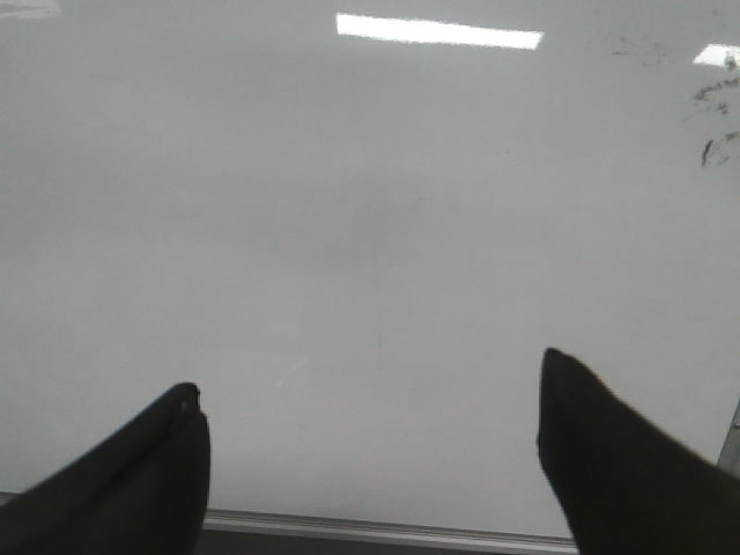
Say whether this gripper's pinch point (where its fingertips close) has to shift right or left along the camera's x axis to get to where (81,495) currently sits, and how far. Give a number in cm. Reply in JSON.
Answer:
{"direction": "left", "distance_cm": 4.0}

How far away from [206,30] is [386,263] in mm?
164

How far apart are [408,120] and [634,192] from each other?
13.7cm

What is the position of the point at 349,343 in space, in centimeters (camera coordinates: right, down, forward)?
(-1.1, 5.2, 37.2)

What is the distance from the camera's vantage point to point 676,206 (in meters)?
0.333

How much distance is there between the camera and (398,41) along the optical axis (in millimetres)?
306

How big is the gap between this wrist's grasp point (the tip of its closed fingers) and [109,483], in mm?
54

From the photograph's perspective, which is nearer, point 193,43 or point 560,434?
point 560,434

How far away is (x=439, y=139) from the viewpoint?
0.323 m

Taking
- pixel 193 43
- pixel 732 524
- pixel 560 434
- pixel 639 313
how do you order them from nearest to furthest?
pixel 732 524, pixel 560 434, pixel 193 43, pixel 639 313

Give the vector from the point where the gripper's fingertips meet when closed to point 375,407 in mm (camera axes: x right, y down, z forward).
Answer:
(3, 66, 273)

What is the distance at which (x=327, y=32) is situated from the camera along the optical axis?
1.002 ft

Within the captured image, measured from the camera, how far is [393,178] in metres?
0.332

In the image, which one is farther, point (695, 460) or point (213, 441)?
point (213, 441)

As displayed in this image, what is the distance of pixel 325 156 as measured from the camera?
1.078ft

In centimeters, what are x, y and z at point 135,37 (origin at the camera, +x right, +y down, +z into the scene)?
(-12.4, -12.2, 31.0)

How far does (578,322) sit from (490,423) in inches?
3.65

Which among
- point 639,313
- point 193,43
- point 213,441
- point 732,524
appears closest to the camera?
point 732,524

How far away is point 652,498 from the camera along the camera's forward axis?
7.5 centimetres

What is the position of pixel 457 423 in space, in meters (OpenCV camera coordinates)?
(0.062, 0.110, 0.392)

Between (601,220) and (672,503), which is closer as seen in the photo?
(672,503)

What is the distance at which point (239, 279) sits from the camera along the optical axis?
0.358 m

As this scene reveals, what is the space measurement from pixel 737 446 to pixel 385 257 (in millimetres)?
278

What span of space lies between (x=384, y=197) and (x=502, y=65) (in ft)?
0.315

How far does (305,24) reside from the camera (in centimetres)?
30.4

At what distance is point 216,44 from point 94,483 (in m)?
0.279

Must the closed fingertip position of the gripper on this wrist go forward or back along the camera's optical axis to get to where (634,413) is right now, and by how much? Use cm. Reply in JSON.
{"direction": "back", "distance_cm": 2.1}
